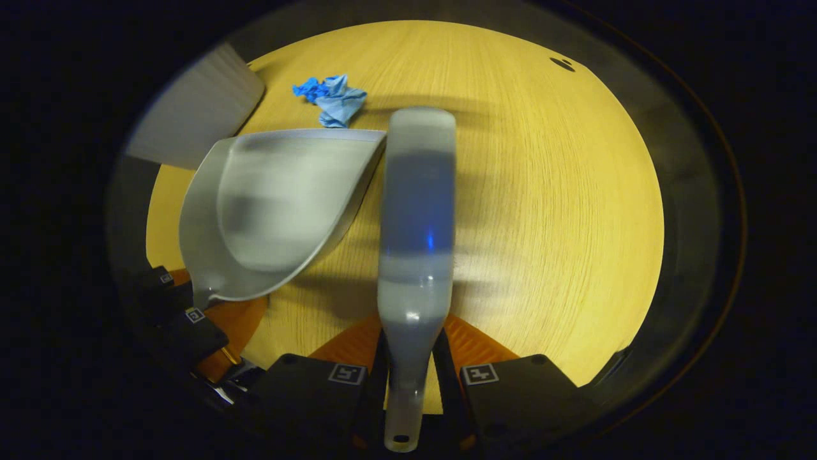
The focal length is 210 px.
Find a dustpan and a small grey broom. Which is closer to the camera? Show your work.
Dustpan: at (274, 211), depth ≈ 17.6 cm
Small grey broom: at (417, 216), depth ≈ 8.0 cm
Comparison: 8.0 < 17.6
Closer to the camera: small grey broom
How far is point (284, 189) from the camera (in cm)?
17.5
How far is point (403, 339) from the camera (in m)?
0.09
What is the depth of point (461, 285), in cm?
15.9
